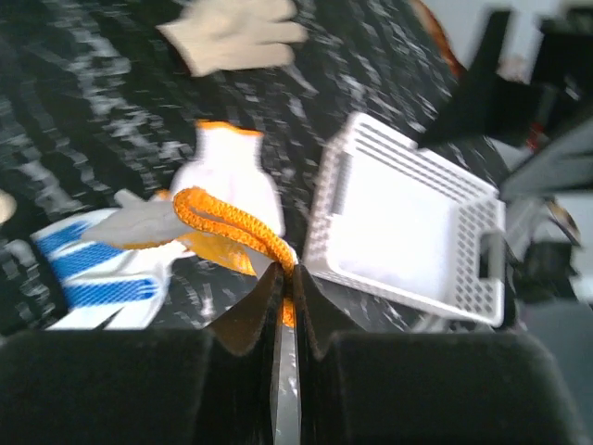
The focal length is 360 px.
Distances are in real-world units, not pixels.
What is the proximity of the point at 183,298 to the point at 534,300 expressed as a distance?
49.7 cm

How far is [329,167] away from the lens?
48.3 cm

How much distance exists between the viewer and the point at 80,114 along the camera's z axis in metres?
0.382

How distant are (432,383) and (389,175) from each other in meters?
0.555

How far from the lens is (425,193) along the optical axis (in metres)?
0.593

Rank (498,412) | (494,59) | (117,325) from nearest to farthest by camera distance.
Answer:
(498,412)
(494,59)
(117,325)

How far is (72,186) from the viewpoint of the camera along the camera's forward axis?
14.37 inches

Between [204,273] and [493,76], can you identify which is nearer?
[493,76]

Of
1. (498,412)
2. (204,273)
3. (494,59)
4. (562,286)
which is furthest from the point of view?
(562,286)

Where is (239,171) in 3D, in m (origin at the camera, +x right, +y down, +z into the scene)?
(-0.060, -0.065, 0.437)

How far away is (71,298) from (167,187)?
148mm

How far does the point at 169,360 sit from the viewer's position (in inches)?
1.28

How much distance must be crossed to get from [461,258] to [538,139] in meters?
0.339

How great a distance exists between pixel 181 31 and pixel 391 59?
369 mm

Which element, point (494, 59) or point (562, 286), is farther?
point (562, 286)

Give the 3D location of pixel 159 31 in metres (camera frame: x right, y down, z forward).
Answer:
(-0.160, -0.239, 0.443)

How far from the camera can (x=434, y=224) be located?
59.5 cm

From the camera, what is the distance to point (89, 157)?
378 mm

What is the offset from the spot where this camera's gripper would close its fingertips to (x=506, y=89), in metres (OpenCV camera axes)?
(0.172, -0.127, 0.135)

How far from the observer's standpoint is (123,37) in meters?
0.421

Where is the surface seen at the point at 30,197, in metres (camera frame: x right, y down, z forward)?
(-0.250, -0.028, 0.346)

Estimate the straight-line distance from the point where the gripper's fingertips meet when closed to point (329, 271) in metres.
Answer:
0.275

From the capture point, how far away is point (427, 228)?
1.922ft

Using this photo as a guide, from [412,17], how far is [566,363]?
72.6 cm

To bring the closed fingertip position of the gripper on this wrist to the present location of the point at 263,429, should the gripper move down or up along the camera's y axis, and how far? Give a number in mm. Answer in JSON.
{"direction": "down", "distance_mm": 24}

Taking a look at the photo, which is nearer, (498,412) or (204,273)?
(498,412)

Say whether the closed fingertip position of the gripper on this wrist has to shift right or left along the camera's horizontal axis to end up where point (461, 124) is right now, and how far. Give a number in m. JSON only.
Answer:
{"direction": "right", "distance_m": 0.140}
